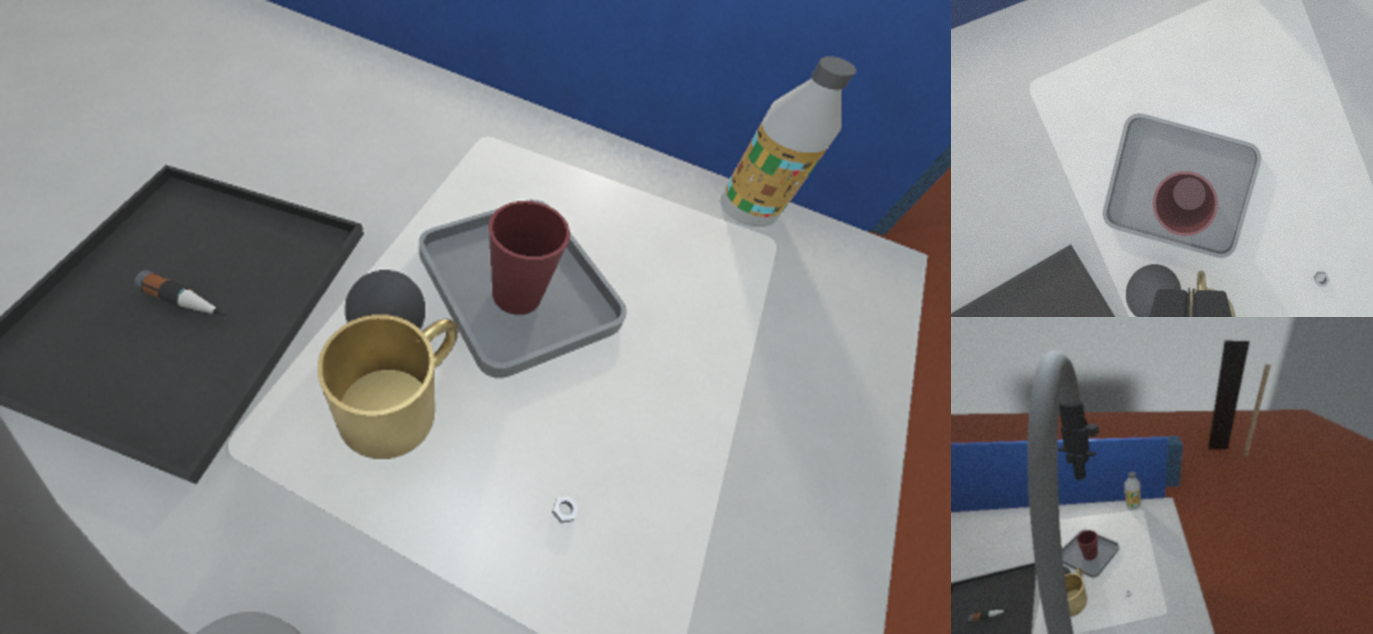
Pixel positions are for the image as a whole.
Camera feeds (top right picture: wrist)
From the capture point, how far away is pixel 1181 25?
423mm

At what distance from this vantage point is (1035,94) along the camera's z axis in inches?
17.66

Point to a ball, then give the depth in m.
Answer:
(1147, 288), 0.370 m

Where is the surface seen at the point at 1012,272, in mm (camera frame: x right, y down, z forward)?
(-196, 151, 458)

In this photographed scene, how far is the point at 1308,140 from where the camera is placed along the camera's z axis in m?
0.405

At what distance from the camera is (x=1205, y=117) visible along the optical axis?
1.381 ft

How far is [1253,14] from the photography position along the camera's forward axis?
0.412 m

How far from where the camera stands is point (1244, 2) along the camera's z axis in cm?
41.3

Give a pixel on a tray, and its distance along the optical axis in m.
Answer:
(1170, 152), 0.424 m

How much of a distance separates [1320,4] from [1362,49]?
0.073m

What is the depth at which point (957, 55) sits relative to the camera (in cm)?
46.2

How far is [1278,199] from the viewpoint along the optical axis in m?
0.411

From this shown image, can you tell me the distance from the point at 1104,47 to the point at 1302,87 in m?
0.247

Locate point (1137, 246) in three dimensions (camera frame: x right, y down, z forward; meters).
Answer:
(-0.030, 0.114, 0.435)

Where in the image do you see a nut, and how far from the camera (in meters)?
(1323, 281), 0.401 meters

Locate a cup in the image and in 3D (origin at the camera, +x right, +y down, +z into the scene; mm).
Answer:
[1185,203], at (30, 56, 419)
